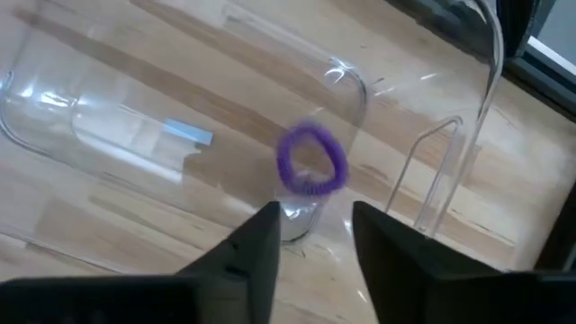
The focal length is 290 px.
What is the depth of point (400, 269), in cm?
7.0
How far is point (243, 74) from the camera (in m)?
0.22
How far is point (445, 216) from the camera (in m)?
0.24
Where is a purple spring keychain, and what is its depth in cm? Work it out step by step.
Location: (302, 187)
Opposite edges: (293, 127), (327, 195)
Size in pixels = √((327 - 293)² + (195 - 127)²) = 76 px
Physical size ≈ 5.9 cm
Depth = focal length · physical size / size in pixels = 290 · 5.9 / 76 = 22.5 cm
